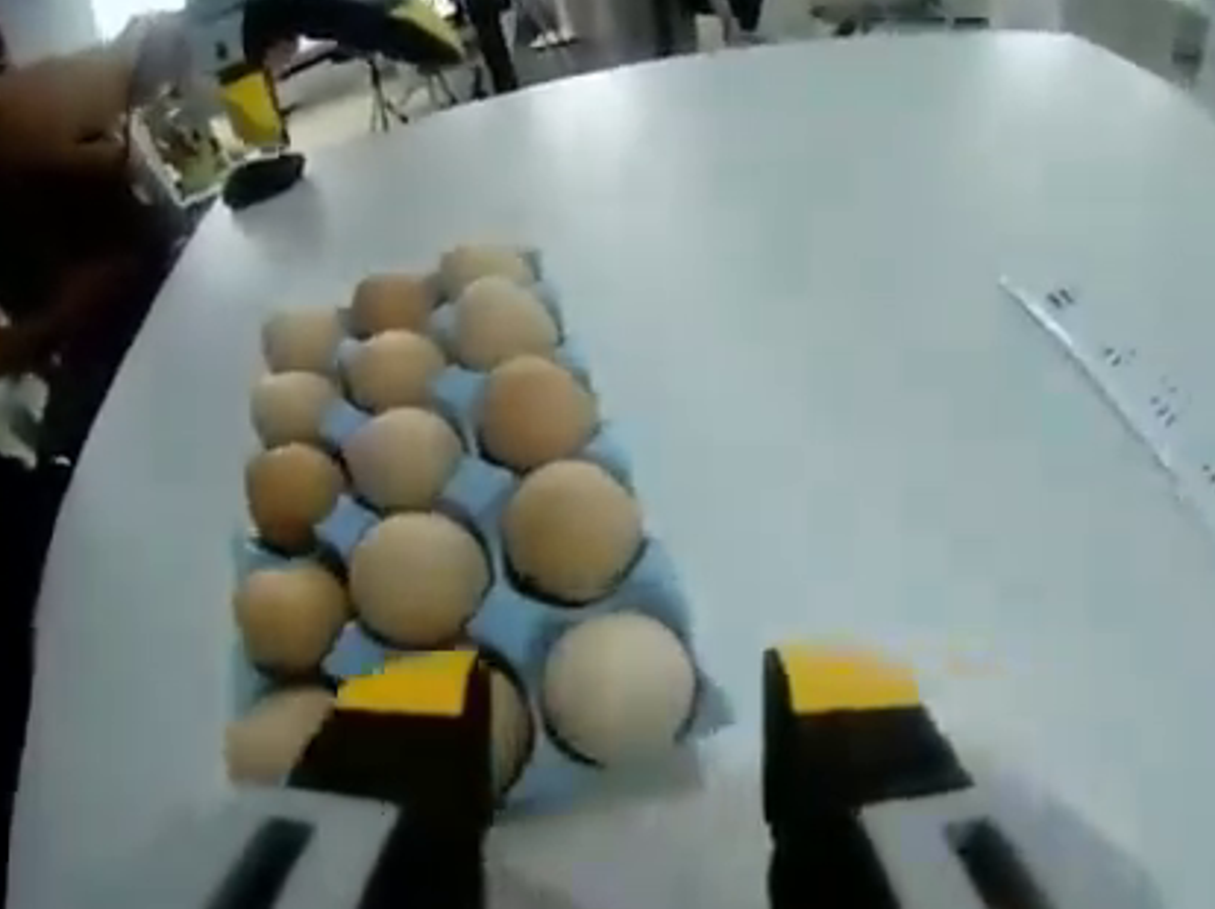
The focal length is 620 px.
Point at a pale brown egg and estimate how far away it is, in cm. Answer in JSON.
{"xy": [570, 520], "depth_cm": 16.2}
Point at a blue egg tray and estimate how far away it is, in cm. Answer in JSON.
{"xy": [512, 626], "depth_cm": 15.6}
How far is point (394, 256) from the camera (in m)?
0.379
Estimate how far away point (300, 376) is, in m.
0.225
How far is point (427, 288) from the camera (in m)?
0.274
